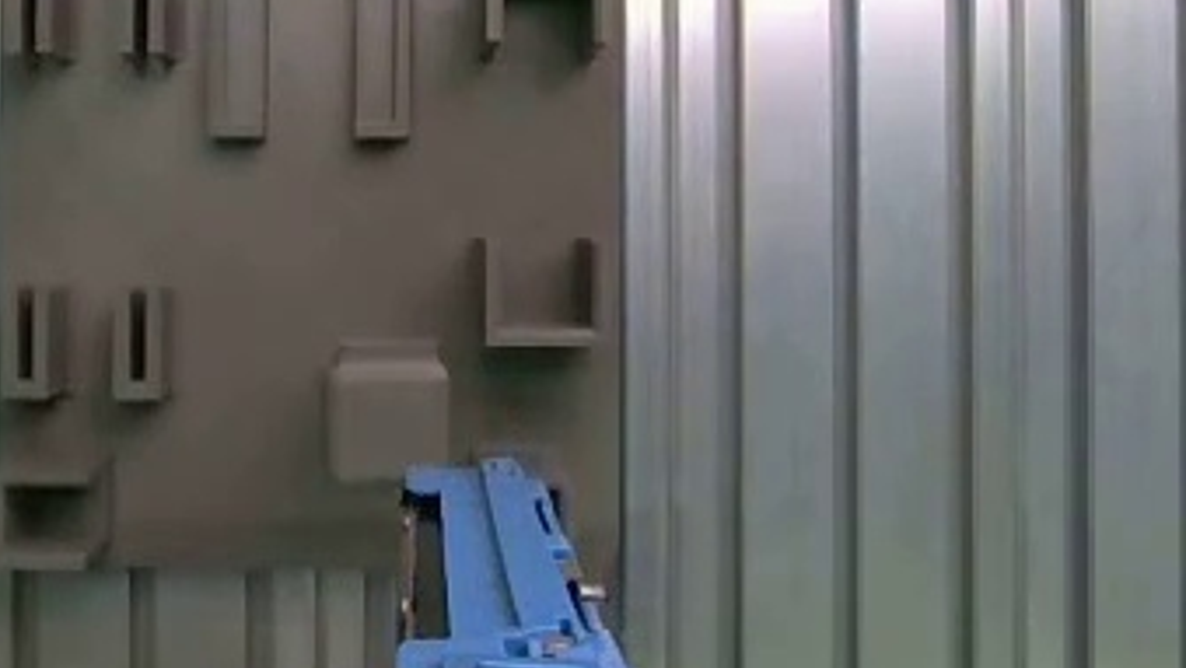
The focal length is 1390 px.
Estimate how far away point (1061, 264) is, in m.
0.472
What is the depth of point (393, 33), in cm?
45.4
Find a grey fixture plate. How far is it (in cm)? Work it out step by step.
Location: (309, 155)
Edge pixels: (0, 242), (616, 247)
Apparent size = sqrt((616 - 0)^2 + (247 - 242)^2) = 616 px
Actual size ≈ 20.2 cm
Depth = focal length * actual size / apparent size = 1390 * 20.2 / 616 = 45.6 cm
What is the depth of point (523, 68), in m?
0.461
